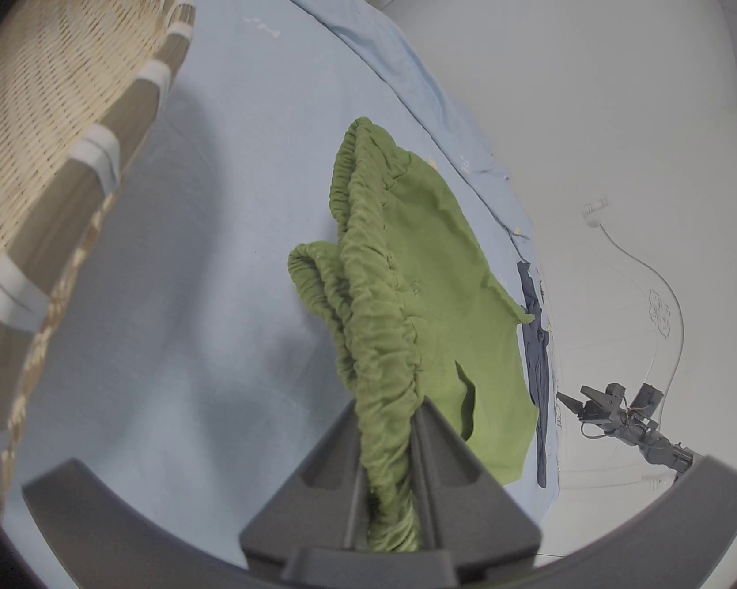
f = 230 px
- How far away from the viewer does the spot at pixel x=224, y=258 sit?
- About 10.6 centimeters.
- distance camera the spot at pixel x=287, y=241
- Looks like 13.4 centimeters.
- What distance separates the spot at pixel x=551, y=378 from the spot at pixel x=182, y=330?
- Approximately 113.7 centimeters.
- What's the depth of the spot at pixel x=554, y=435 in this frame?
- 63.7 centimeters, roughly.
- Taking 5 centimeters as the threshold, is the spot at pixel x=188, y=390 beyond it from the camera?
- yes
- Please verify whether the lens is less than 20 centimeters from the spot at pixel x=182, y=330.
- yes
